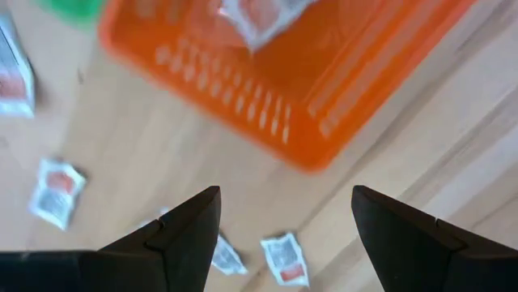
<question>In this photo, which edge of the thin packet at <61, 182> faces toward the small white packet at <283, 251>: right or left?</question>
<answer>Right</answer>
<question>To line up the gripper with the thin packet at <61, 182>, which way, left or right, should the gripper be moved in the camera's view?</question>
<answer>Left</answer>
